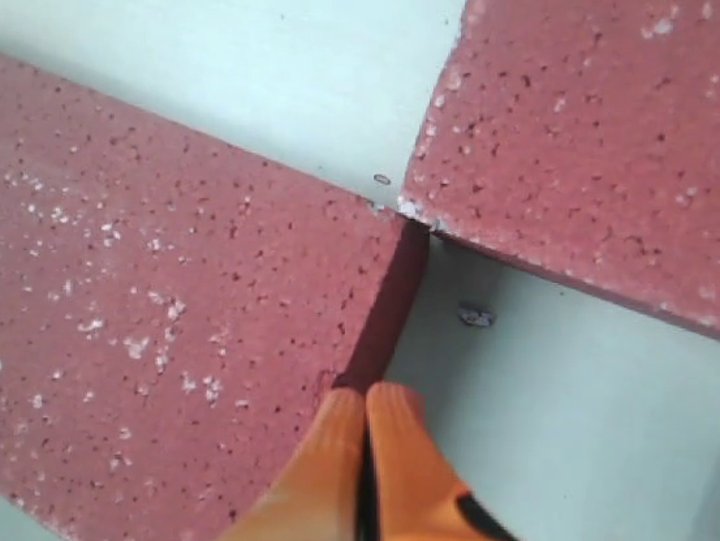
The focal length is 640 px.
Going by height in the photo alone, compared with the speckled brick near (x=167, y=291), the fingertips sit lower.
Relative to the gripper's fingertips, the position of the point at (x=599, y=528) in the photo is lower.
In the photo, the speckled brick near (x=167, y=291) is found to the left of the gripper.
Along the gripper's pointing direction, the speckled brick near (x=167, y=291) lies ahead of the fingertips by 58 mm.
